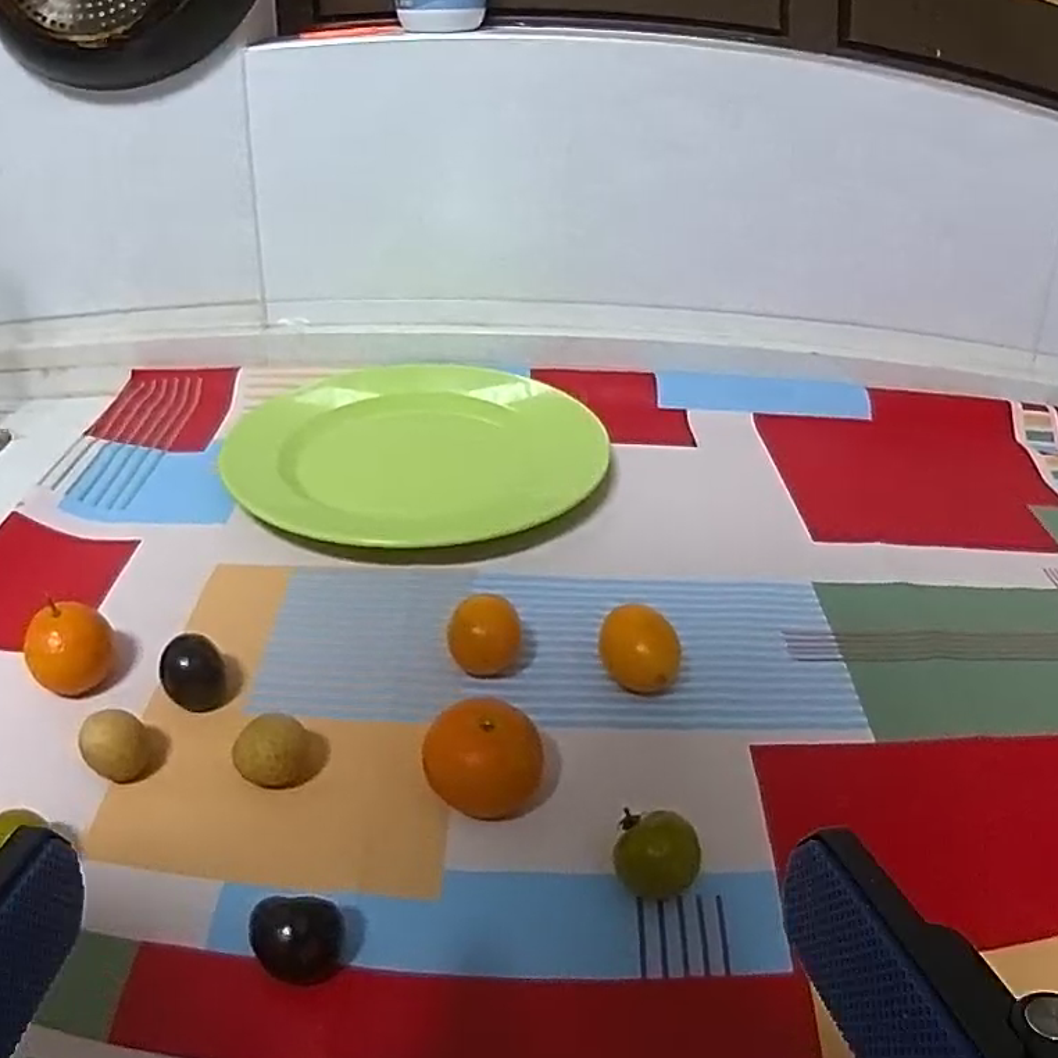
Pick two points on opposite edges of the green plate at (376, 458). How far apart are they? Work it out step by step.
Real span ~ 21.8 cm
Edge pixels: (220, 456), (610, 456)
Span in pixels = 610 - 220 = 390 px
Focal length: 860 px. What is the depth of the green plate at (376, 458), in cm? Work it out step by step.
Distance = focal length * real span / span in pixels = 860 * 21.8 / 390 = 48.1 cm
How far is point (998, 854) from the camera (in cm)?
25.2
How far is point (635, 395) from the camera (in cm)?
54.7
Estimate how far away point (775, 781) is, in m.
0.29
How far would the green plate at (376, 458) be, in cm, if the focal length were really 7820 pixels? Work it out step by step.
Distance = focal length * real span / span in pixels = 7820 * 21.8 / 390 = 437.1 cm
